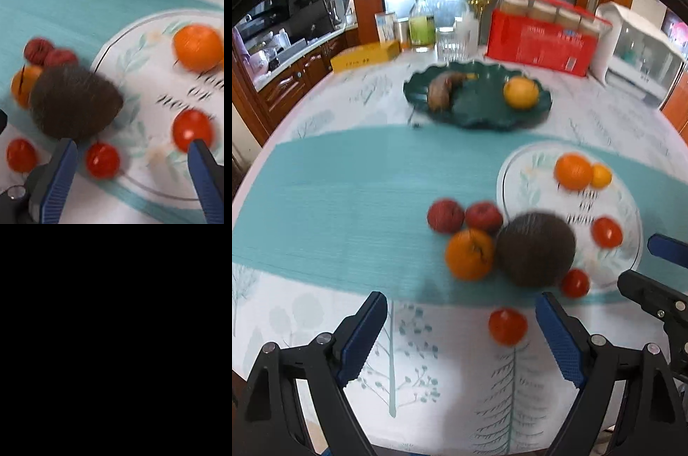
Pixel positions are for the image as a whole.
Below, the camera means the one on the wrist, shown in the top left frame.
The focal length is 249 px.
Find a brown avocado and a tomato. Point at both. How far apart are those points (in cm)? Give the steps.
Brown avocado: at (74, 102), depth ≈ 16.8 cm
Tomato: at (191, 129), depth ≈ 17.5 cm
Gap across the image ≈ 8.6 cm
Depth gap = 17.5 − 16.8 = 0.7 cm
Straight-line distance = √(gap across the image² + depth gap²) = √(8.6² + 0.7²) = 8.6 cm
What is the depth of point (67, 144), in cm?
10.4
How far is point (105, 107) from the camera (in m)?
0.18
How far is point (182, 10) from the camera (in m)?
0.27
